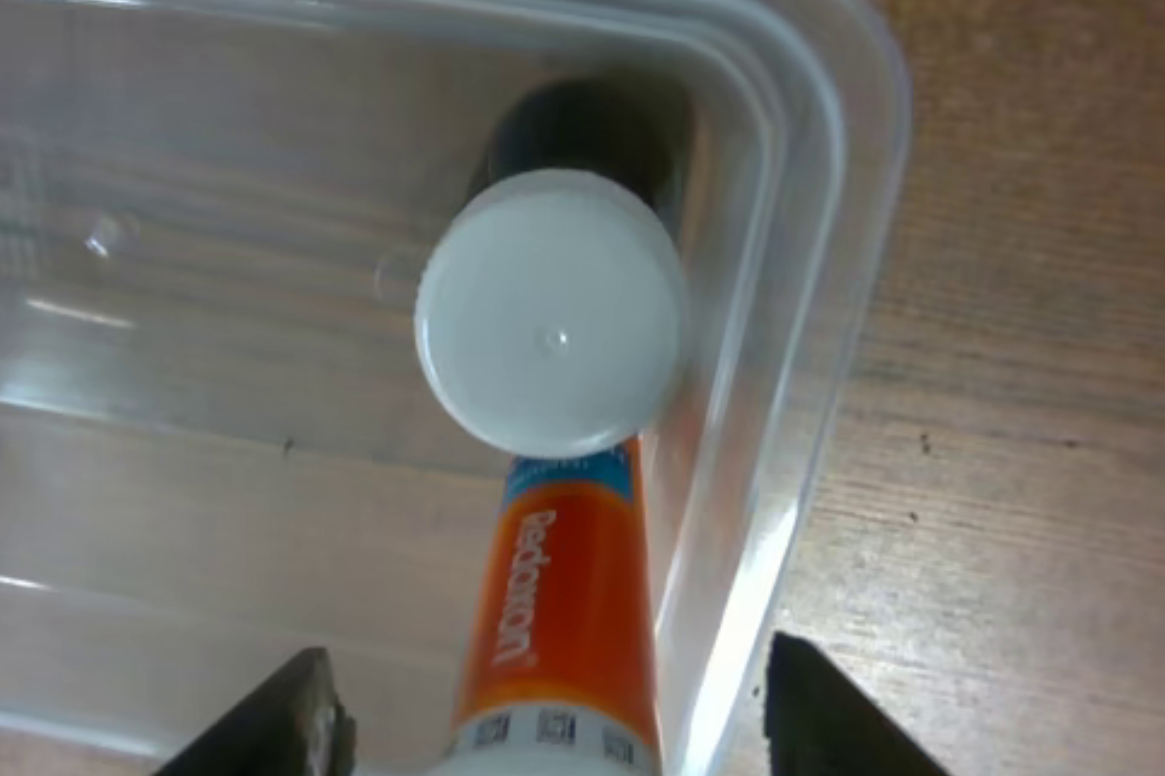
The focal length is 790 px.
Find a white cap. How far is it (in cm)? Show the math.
Position in the image: (552, 313)
Opposite edges: (551, 170), (551, 455)
Span in pixels = 455 - 170 = 285 px
Actual span ≈ 3.0 cm
Depth = focal length * actual span / span in pixels = 790 * 3.0 / 285 = 8.3 cm
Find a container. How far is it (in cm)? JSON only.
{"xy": [122, 475], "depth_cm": 23.5}
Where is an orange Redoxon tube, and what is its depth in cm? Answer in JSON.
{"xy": [561, 656], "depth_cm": 8.5}
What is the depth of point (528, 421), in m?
0.085
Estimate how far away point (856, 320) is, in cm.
19.2
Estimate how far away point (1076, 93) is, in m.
0.168
